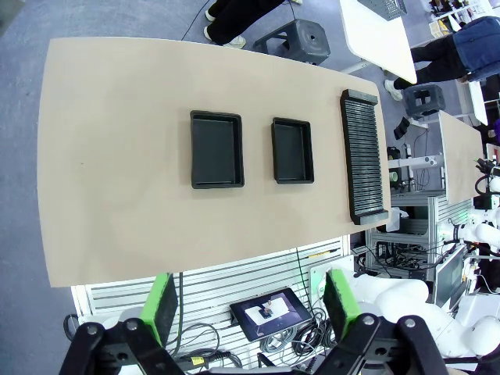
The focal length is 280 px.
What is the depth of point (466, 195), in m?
1.659
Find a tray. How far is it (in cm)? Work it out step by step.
Pixel: (216, 132)
Endpoints: (192, 150), (242, 149)
Size in pixels = √((242 − 192)² + (150 − 149)²) = 50 px
Actual size ≈ 12.8 cm
Depth = focal length × actual size / size in pixels = 280 × 12.8 / 50 = 71.7 cm
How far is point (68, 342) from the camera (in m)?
1.180
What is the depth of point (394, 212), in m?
2.026
